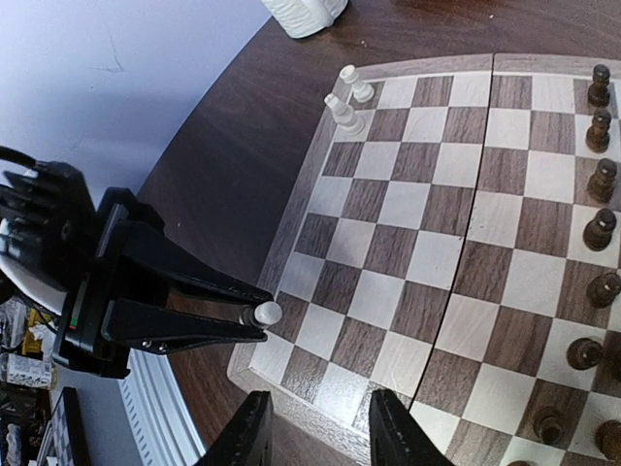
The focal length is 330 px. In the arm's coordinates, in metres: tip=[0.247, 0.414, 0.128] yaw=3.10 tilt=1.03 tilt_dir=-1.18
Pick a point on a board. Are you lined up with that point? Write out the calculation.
Board: pixel (439, 271)
Going straight down, the gripper lands at: (414, 394)
Gap right in the picture ≈ 0.021 m
Gap up in the picture ≈ 0.065 m
Picture right, in the arm's axes = (cos(yaw), sin(yaw)) = (cos(3.10), sin(3.10)) = (-0.999, 0.042)
Picture up, in the arm's axes = (-sin(yaw), cos(yaw)) = (-0.042, -0.999)
Move = gap right × picture right + gap up × picture up = 0.021 × (-0.999, 0.042) + 0.065 × (-0.042, -0.999) = (-0.024, -0.064) m
Target = tip + move = (0.247, 0.414) + (-0.024, -0.064) = (0.223, 0.350) m
Distance to move = √((-0.024)² + (-0.064)²) = 0.068 m
Lined up (within 0.02 m)? 0.068 ≥ 0.02, so no
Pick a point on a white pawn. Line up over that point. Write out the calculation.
White pawn: pixel (363, 89)
Going straight down, the gripper lands at: (414, 394)
Gap right in the picture ≈ -0.002 m
Gap up in the picture ≈ 0.218 m
Picture right, in the arm's axes = (cos(yaw), sin(yaw)) = (cos(3.10), sin(3.10)) = (-0.999, 0.042)
Picture up, in the arm's axes = (-sin(yaw), cos(yaw)) = (-0.042, -0.999)
Move = gap right × picture right + gap up × picture up = -0.002 × (-0.999, 0.042) + 0.218 × (-0.042, -0.999) = (-0.007, -0.218) m
Target = tip + move = (0.247, 0.414) + (-0.007, -0.218) = (0.240, 0.196) m
Distance to move = √((-0.007)² + (-0.218)²) = 0.218 m
Lined up already (within 0.02 m)? 0.218 ≥ 0.02, so no
